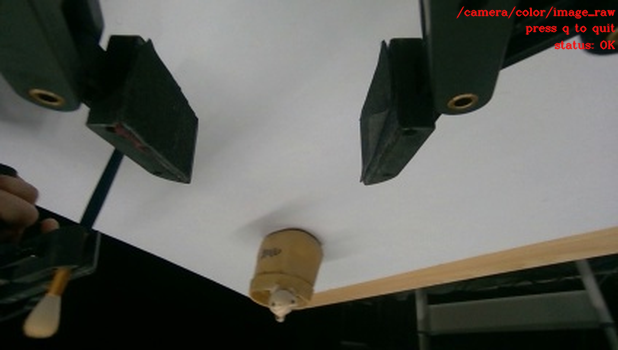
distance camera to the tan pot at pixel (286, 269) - 36.4 centimetres.
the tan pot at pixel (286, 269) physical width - 7.6 centimetres.
